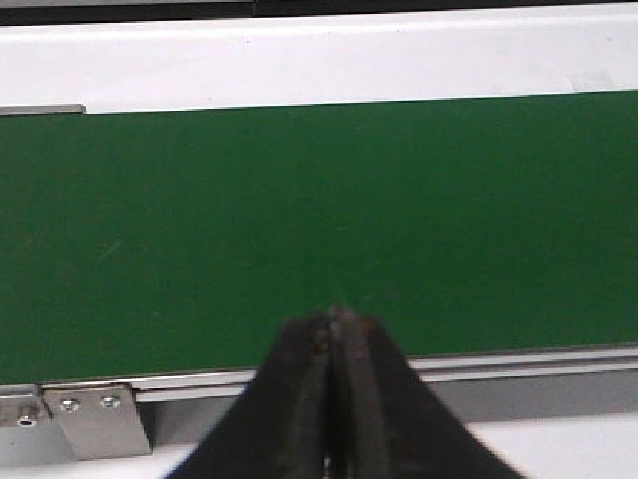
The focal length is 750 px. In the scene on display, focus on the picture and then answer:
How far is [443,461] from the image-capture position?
0.246 feet

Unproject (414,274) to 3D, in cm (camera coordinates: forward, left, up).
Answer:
(33.0, -4.2, -1.5)

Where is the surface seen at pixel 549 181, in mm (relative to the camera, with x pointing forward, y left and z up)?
(363, -112, 28)

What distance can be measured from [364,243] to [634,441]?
0.518ft

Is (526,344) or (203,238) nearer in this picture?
(526,344)

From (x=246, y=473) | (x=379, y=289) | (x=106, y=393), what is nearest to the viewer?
(x=246, y=473)

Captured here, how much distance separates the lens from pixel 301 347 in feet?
0.329

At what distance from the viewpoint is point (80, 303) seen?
1.042 ft

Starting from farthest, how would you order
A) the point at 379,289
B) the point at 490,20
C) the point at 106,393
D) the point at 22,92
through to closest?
the point at 490,20 > the point at 22,92 > the point at 379,289 > the point at 106,393

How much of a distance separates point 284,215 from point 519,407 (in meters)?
0.146

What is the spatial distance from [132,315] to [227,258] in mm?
47

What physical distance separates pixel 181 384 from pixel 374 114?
171 millimetres

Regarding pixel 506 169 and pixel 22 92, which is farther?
pixel 22 92

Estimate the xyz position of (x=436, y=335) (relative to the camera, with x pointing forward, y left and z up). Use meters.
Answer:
(0.311, -0.048, -0.039)

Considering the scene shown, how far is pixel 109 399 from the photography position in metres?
0.303

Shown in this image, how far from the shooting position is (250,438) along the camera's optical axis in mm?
80

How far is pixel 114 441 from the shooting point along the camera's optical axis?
333 mm

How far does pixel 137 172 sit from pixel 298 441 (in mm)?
300

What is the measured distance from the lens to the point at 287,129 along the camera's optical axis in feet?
1.250

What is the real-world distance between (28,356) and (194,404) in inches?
3.51

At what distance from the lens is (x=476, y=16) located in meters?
0.540

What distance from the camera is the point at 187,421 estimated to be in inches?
14.17

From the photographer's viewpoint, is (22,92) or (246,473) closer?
(246,473)
